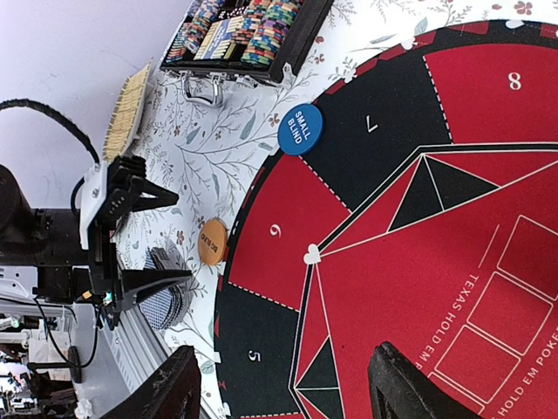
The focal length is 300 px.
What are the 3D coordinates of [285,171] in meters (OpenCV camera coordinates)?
(0.004, -0.031, 0.261)

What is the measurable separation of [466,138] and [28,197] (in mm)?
787

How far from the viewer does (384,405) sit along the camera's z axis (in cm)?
7.9

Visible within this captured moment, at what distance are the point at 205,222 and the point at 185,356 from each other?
249 millimetres

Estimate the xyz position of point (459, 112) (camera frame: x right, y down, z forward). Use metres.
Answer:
(0.122, -0.065, 0.172)

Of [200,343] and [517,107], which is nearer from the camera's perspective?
[517,107]

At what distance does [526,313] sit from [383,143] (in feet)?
0.499

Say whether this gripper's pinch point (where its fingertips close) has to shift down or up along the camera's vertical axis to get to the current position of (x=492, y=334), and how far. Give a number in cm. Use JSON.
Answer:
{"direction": "down", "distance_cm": 2.4}

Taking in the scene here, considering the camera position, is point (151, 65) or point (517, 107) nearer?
point (517, 107)

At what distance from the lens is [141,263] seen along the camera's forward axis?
41.2cm

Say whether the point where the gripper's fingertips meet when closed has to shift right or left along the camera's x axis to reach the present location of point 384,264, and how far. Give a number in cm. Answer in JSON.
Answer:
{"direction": "right", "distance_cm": 6.9}

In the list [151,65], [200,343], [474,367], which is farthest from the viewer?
[151,65]

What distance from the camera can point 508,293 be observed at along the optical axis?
0.135 m

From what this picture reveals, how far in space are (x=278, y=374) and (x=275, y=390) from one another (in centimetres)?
1.6

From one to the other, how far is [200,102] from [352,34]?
0.219m

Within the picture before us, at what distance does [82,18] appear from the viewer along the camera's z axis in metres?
0.438

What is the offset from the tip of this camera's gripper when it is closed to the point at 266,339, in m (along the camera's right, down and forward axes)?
(-0.014, 0.062, 0.148)

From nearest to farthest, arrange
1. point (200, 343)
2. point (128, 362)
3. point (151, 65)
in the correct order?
point (200, 343) < point (128, 362) < point (151, 65)

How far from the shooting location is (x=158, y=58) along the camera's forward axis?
0.595 m

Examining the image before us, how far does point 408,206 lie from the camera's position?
0.187 meters

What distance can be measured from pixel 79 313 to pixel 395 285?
30.96 inches

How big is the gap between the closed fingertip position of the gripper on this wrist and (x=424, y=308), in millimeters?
117

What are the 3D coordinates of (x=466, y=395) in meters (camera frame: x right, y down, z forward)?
(0.116, 0.117, 0.134)

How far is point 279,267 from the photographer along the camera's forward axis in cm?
24.7

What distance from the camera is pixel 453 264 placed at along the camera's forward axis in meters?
0.161

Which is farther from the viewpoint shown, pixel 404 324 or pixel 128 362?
pixel 128 362

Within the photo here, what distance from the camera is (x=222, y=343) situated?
10.74 inches
